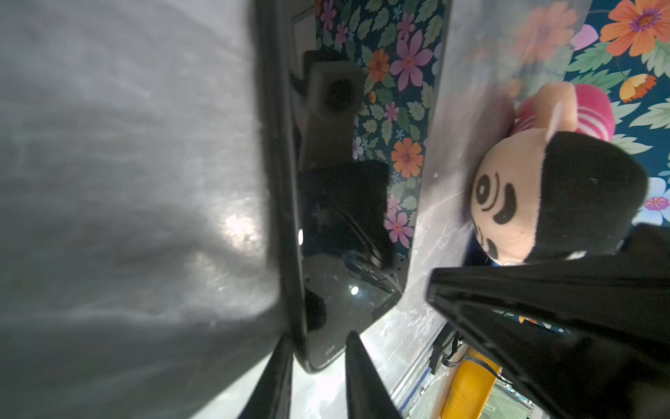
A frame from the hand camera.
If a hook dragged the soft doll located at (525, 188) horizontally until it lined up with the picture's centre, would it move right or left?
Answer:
Left.
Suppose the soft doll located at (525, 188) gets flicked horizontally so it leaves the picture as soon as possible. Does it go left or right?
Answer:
Right.
